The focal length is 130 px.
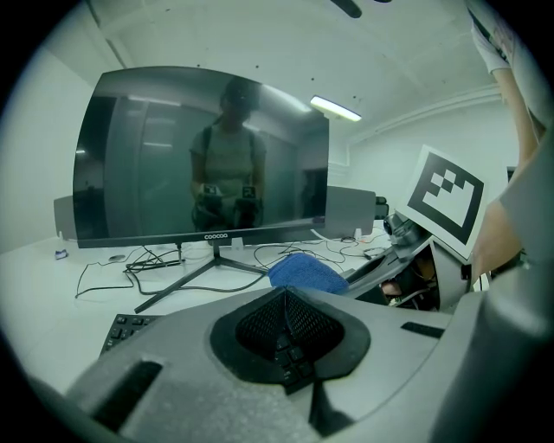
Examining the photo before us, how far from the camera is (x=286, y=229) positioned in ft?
1.055

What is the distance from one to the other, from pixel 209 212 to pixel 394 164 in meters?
3.490

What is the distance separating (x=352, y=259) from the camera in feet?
1.270

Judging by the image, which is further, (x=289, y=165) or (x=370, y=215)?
(x=370, y=215)

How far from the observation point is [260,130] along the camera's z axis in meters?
0.245

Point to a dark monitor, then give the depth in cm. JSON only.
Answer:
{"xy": [200, 157], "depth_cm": 19.7}

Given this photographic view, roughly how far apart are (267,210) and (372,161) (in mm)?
3625

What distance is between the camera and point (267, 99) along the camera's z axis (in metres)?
0.234

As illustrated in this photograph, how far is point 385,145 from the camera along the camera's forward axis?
2.296m

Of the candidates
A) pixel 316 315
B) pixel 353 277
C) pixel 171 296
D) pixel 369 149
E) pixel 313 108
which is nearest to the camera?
pixel 316 315

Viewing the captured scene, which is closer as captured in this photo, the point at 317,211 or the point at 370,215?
the point at 317,211

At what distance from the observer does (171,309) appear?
0.154 meters

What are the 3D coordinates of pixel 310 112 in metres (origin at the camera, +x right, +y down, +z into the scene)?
(0.081, -0.306, 0.298)

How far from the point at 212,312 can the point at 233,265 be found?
0.251m

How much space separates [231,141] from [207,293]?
293 millimetres

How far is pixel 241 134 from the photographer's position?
22.7 cm

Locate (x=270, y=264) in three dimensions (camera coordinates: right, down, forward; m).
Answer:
(-0.029, 0.118, 0.348)

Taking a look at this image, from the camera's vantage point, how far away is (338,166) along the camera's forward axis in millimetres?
3364
